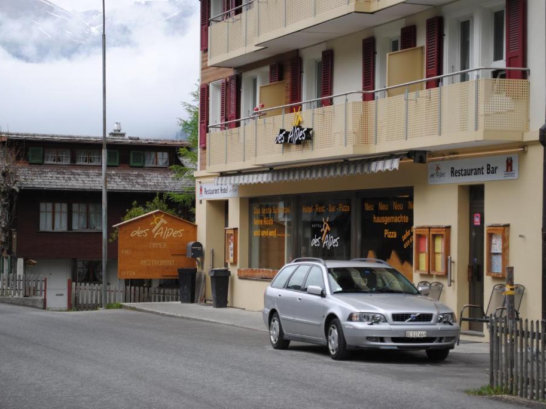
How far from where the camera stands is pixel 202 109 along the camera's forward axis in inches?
1313

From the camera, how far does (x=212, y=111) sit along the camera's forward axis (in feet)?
108

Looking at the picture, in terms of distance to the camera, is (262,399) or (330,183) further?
(330,183)

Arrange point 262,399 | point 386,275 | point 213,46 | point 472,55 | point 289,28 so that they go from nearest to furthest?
1. point 262,399
2. point 386,275
3. point 472,55
4. point 289,28
5. point 213,46

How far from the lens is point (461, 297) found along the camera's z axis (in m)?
20.7

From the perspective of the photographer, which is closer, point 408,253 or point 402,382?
point 402,382

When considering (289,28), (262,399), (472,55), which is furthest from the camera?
(289,28)

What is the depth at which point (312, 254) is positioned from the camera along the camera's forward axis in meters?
27.4

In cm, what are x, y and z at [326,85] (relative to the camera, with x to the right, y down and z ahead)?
(142, -318, 2637)

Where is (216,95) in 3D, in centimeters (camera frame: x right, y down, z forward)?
(-190, -364, 3308)

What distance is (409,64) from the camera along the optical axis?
22.6 m

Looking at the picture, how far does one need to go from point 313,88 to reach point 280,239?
15.0ft

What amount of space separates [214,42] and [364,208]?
28.9ft

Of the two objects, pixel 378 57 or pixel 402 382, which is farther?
pixel 378 57

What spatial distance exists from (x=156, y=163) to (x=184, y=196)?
3692mm

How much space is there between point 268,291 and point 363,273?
7.38ft

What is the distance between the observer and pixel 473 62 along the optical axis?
808 inches

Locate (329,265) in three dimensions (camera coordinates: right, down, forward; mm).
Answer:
(986, 1070, 17322)

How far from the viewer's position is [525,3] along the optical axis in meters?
19.0

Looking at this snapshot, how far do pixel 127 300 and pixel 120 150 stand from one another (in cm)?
2421

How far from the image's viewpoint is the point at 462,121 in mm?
19443

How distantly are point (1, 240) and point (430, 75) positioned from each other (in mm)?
25654

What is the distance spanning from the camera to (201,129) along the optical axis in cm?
3336
